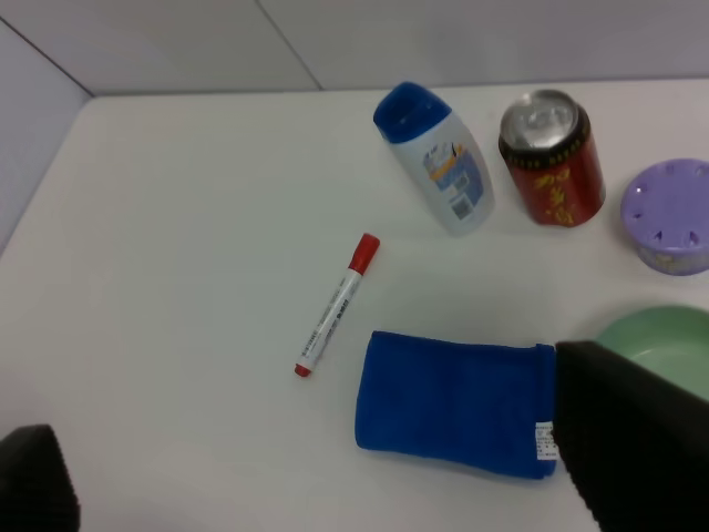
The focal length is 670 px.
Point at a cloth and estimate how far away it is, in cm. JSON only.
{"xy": [461, 403], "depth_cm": 53.8}
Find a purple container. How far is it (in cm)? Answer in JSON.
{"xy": [666, 200], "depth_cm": 52.5}
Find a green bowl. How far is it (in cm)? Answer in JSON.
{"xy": [666, 338], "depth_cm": 51.2}
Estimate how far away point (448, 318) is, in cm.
62.3
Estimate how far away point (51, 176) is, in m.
1.087
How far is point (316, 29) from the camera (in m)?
0.735
